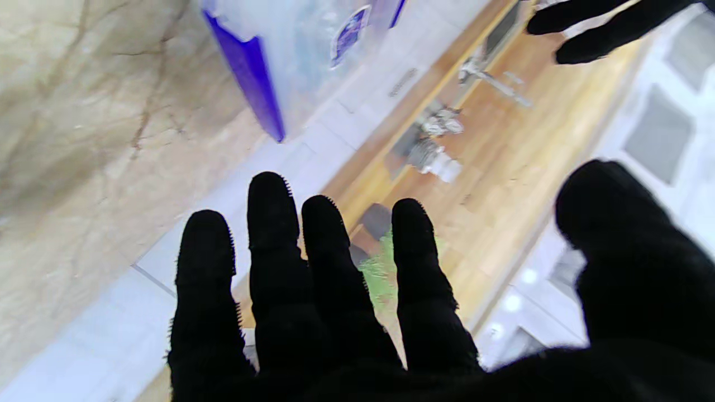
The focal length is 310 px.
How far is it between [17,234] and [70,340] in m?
0.296

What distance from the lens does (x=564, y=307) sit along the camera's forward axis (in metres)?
0.501

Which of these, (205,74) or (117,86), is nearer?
(117,86)

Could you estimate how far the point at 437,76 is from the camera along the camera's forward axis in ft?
1.966

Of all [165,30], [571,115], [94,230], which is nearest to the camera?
[165,30]

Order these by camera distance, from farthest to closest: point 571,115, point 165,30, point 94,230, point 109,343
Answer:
1. point 571,115
2. point 109,343
3. point 94,230
4. point 165,30

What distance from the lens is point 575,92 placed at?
611 millimetres

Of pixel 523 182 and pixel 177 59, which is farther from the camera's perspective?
pixel 523 182

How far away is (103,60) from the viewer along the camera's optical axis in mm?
160

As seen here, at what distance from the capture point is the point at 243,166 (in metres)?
0.485

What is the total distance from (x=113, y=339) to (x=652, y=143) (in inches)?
39.47

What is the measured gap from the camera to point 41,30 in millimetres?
126

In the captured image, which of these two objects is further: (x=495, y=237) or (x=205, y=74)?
(x=495, y=237)

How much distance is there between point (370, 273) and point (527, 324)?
0.873 ft

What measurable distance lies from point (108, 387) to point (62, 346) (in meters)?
0.081

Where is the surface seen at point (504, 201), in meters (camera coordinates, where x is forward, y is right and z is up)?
(0.540, 0.262, -0.003)

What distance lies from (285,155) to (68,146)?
0.338 m

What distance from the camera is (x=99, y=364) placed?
1.333ft

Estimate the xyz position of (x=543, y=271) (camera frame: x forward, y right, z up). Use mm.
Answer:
(514, 315, -120)

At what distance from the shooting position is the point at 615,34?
0.665ft

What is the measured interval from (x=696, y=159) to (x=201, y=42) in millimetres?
907

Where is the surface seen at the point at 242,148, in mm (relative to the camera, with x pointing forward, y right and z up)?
(425, -159, 72)

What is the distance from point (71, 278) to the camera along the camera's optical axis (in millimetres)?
308
